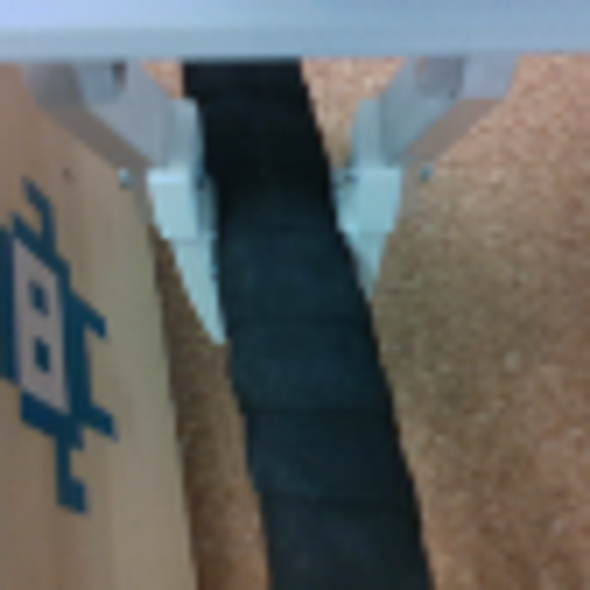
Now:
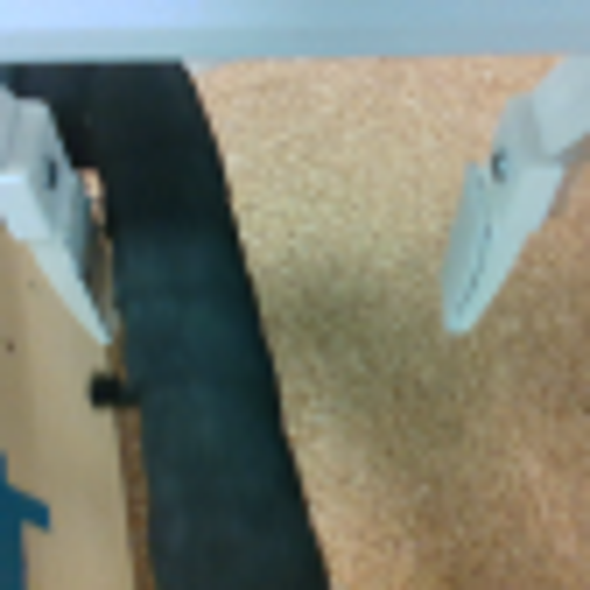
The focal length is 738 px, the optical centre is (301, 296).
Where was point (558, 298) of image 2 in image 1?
out of view
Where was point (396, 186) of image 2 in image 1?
out of view
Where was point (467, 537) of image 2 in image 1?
out of view
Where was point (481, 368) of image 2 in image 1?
out of view
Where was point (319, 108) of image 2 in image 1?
out of view
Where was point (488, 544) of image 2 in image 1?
out of view
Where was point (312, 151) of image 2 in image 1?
out of view
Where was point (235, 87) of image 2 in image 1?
out of view
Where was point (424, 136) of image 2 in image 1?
out of view
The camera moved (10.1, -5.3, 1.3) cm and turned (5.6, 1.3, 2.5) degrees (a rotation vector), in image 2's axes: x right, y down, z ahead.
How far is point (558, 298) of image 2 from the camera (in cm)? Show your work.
Same point in image 1: out of view, so can't triangulate
Estimated depth ~ 29.8 cm
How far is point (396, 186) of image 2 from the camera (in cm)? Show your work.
Same point in image 1: out of view, so can't triangulate
Estimated depth ~ 33.6 cm
